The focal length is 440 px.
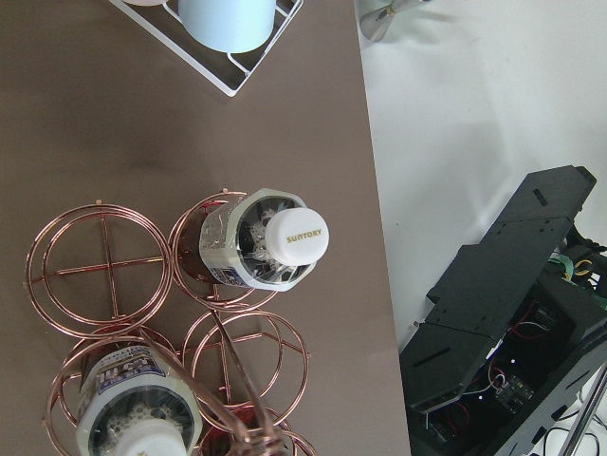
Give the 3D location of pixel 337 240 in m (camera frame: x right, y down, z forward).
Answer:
(0.036, 0.011, 0.474)

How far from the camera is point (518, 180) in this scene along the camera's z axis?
71.0 cm

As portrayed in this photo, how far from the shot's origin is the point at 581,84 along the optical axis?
0.784 metres

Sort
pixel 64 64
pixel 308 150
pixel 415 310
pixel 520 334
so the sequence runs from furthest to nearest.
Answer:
1. pixel 415 310
2. pixel 520 334
3. pixel 308 150
4. pixel 64 64

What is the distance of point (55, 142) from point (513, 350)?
0.575 meters

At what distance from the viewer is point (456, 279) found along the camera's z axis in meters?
0.604

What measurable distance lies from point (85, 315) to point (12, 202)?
4.41 inches

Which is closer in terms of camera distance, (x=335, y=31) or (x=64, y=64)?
(x=64, y=64)

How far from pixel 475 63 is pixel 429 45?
0.089 m

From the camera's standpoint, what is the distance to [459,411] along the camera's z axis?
1.785 feet

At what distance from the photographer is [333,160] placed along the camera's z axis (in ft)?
1.566

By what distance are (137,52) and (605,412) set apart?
89.6cm

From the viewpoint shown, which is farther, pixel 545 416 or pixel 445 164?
pixel 445 164

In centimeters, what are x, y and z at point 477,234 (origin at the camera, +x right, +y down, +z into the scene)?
(26.4, 0.5, 67.2)

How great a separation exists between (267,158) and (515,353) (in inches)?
16.08

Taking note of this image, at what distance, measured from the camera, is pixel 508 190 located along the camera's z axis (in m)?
0.702

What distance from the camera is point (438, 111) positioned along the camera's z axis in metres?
0.661

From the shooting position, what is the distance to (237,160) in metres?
0.439

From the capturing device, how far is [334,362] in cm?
46.4

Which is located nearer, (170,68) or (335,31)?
(170,68)

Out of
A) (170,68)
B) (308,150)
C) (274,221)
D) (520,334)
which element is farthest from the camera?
(520,334)

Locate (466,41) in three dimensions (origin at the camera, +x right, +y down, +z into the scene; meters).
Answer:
(0.253, -0.296, 0.689)

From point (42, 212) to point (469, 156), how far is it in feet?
1.884
